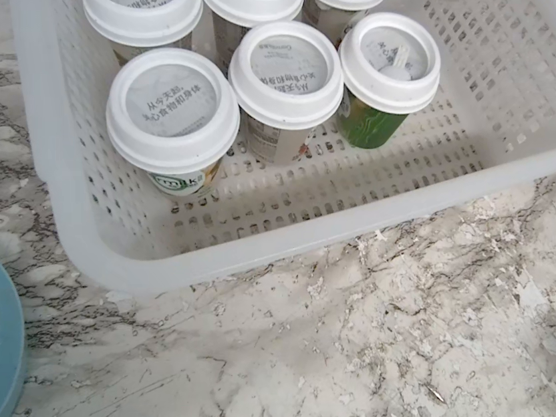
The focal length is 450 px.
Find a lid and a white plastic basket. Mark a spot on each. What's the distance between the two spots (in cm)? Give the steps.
Lid: at (170, 104), depth: about 24.5 cm
White plastic basket: at (531, 109), depth: about 33.1 cm
Difference in the image plane: about 23.6 cm
Depth difference = 33.1 - 24.5 = 8.6 cm
Straight-line distance = sqrt(difference in the image plane^2 + depth difference^2) = sqrt(23.6^2 + 8.6^2) = 25.1 cm
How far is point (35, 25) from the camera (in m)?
0.23
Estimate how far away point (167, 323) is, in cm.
28.2
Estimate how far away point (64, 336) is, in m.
0.27
